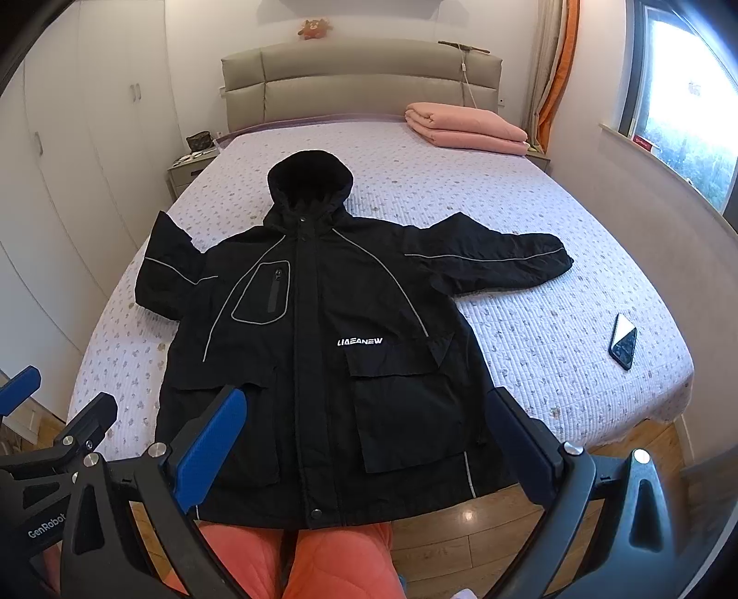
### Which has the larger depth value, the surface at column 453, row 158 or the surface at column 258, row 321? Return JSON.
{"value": "surface at column 453, row 158"}

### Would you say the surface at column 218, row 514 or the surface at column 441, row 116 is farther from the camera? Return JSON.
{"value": "surface at column 441, row 116"}

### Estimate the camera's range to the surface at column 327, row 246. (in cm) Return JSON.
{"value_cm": 62.0}

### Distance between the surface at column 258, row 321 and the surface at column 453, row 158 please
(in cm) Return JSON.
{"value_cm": 112.5}

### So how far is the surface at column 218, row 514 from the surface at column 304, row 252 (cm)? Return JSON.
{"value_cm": 52.2}

